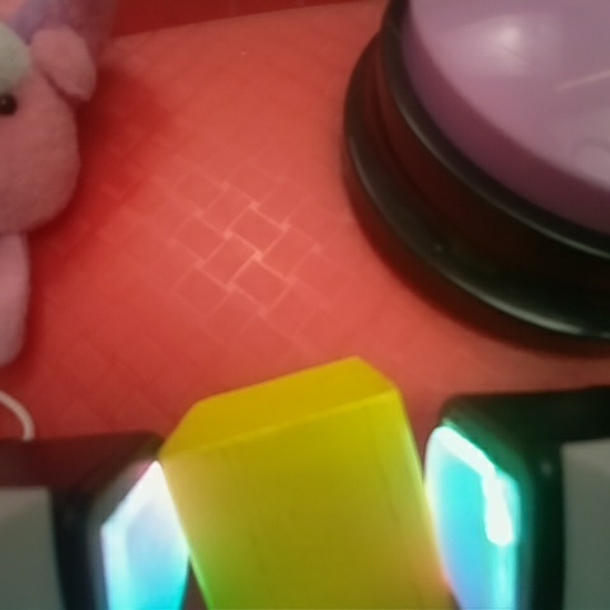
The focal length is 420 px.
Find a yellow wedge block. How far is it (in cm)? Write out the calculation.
Pixel: (299, 501)
Endpoints: (188, 541), (421, 476)
Span in the image = √((421 - 188)² + (541 - 476)²) = 242 px
Physical span ≈ 2.7 cm
Distance = focal length · physical span / span in the image = 420 · 2.7 / 242 = 4.7 cm
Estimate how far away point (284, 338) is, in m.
0.08
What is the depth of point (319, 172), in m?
0.09
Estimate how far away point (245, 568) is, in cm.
4.6
